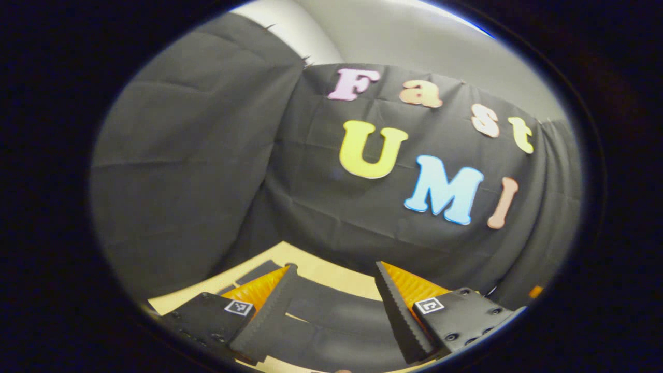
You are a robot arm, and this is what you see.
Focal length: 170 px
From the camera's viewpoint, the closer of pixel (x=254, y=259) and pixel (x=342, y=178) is pixel (x=254, y=259).
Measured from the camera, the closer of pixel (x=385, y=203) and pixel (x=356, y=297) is pixel (x=356, y=297).
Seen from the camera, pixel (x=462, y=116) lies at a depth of 0.529 m.
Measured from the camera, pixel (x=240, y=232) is 1.060 m away.
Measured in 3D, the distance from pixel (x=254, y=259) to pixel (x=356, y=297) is 0.438 m.
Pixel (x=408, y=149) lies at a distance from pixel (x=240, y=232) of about 1.259 m.
